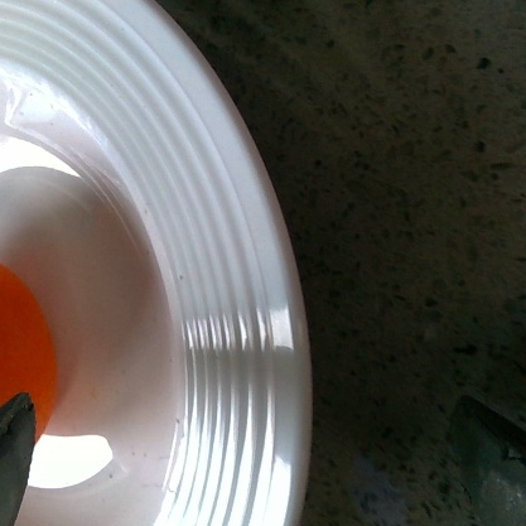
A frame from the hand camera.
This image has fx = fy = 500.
To line the gripper up with the plate located at x=48, y=130, it should move 0.050 meters left and 0.041 meters up.
The plate located at x=48, y=130 lies ahead of the gripper tips, along the gripper axis, by 0.065 meters.
